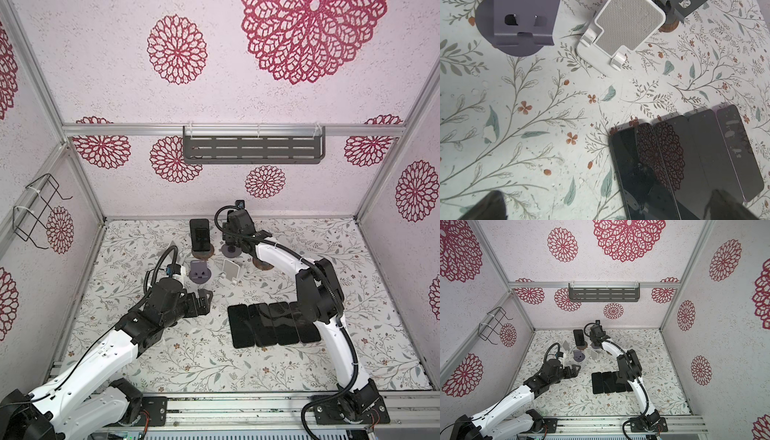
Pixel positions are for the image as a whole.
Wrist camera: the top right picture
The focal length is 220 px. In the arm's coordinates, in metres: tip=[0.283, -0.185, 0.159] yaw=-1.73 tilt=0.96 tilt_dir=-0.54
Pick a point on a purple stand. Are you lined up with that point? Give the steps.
Purple stand: at (526, 3)
Spot straight below the gripper: (534, 189)
Gap right in the picture ~ -0.039 m
Gap up in the picture ~ 0.151 m
Picture right, in the arm's axes = (cos(yaw), sin(yaw)) = (cos(-1.73), sin(-1.73)) = (-0.159, -0.987)
Picture up, in the arm's axes = (-sin(yaw), cos(yaw)) = (0.987, -0.159)
Move = gap right * picture right + gap up * picture up = -0.039 * (-0.159, -0.987) + 0.151 * (0.987, -0.159) = (0.155, 0.014) m
Target = tip + move = (0.283, -0.185) + (0.155, 0.014) = (0.438, -0.171) m
Distance to move = sqrt(0.155**2 + 0.014**2) = 0.156 m
Lined up (within 0.02 m)? 0.156 >= 0.02, so no
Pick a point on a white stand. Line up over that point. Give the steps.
White stand: at (627, 27)
Spot straight below the gripper: (534, 189)
Gap right in the picture ~ 0.077 m
Gap up in the picture ~ 0.168 m
Picture right, in the arm's axes = (cos(yaw), sin(yaw)) = (cos(-1.73), sin(-1.73)) = (-0.159, -0.987)
Picture up, in the arm's axes = (-sin(yaw), cos(yaw)) = (0.987, -0.159)
Move = gap right * picture right + gap up * picture up = 0.077 * (-0.159, -0.987) + 0.168 * (0.987, -0.159) = (0.154, -0.103) m
Target = tip + move = (0.283, -0.185) + (0.154, -0.103) = (0.437, -0.288) m
Distance to move = sqrt(0.154**2 + (-0.103)**2) = 0.185 m
Already lined up (within 0.02 m)? 0.185 >= 0.02, so no
